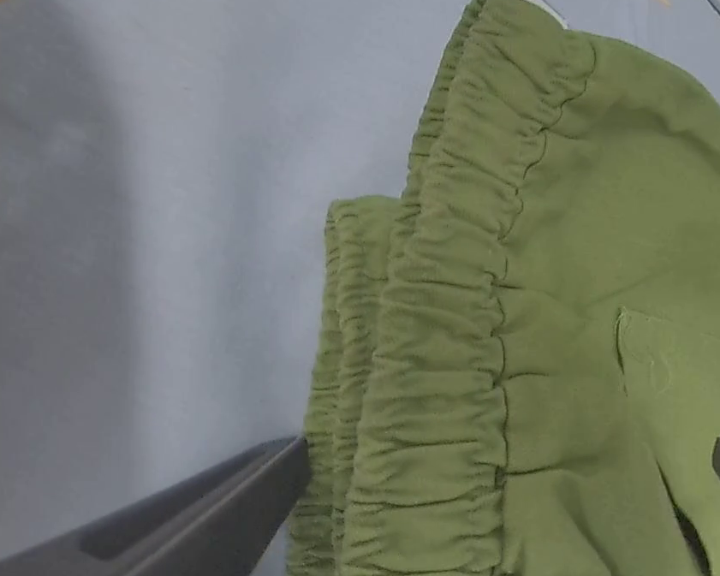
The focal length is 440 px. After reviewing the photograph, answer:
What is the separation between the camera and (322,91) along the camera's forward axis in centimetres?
13.5

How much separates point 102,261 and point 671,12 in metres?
0.41

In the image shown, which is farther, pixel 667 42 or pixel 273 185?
pixel 667 42

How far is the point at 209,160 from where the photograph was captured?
0.391 ft

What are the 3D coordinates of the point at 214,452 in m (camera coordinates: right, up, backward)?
(-0.036, -0.039, -0.106)

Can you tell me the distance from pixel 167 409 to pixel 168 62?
0.303 ft

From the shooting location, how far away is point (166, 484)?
10.1 cm

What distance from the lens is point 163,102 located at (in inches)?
4.63

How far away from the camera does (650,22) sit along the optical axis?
9.12 inches

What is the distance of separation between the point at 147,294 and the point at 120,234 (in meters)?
0.02

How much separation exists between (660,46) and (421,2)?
0.661ft

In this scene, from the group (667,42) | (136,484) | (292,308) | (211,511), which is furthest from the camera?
(667,42)

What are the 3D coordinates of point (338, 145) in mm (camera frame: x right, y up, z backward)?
(-8, 43, -133)

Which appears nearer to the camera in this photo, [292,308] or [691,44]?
[292,308]

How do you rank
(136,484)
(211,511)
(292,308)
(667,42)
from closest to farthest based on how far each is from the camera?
(211,511) → (136,484) → (292,308) → (667,42)

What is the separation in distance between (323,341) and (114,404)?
5.2 centimetres

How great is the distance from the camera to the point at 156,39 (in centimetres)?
12.0

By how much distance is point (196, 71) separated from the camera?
4.81 inches

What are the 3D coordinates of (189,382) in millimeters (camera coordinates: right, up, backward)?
(-41, -22, -108)

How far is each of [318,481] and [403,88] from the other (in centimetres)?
12.4

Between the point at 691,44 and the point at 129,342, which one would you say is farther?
the point at 691,44

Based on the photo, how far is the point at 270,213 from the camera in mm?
122

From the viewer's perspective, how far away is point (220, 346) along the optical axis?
0.367 ft
